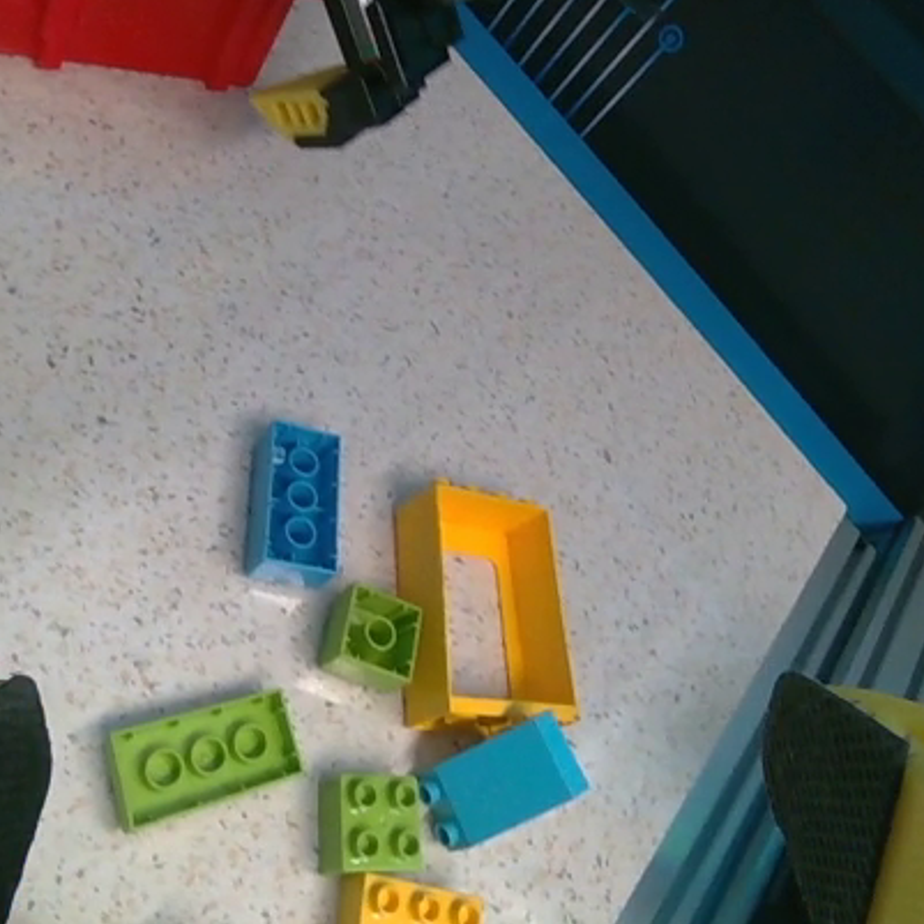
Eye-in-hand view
### If the wrist camera were rolled a full turn about its viewing axis before the shot, which side of the blue lego located at (521, 773) would the green square located at (367, 812) appear on, left or right?
Left.

### Suppose someone at the camera is told the blue lego located at (521, 773) is rightward of the green square located at (367, 812). Were they told the truth?
Yes.

